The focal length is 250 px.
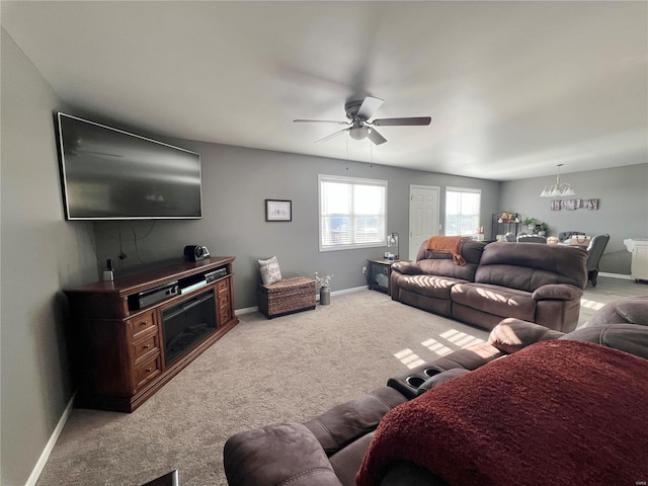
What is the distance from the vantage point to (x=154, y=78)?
78.7 inches

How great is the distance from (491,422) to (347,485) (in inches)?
22.6

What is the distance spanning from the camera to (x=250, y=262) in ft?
12.9

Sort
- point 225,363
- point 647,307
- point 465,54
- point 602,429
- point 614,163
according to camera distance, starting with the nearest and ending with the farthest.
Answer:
point 602,429 < point 647,307 < point 465,54 < point 225,363 < point 614,163

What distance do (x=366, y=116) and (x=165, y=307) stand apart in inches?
101

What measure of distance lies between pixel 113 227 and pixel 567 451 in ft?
12.6

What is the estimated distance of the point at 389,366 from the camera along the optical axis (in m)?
2.43

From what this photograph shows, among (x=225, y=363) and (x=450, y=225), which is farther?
(x=450, y=225)

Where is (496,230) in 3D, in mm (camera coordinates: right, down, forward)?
(5445, -399, 7969)

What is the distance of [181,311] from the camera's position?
2.54 metres

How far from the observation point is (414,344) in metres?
2.84

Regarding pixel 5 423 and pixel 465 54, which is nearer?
pixel 5 423

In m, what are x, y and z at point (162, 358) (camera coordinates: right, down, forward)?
(-1.43, 1.03, 2.24)

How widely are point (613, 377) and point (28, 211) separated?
282 cm

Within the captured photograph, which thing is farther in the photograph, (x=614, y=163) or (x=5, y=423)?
(x=614, y=163)

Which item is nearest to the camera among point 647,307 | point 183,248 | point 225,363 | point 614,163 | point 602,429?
point 602,429

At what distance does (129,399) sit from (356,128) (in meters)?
3.01

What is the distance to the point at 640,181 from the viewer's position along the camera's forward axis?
219 inches

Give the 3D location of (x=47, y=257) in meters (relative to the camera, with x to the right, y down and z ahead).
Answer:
(-1.93, 0.10, 1.76)

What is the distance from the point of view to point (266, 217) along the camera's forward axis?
4031 millimetres

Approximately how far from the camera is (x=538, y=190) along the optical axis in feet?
23.2

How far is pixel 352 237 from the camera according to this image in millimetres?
5016

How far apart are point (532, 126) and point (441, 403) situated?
3947mm
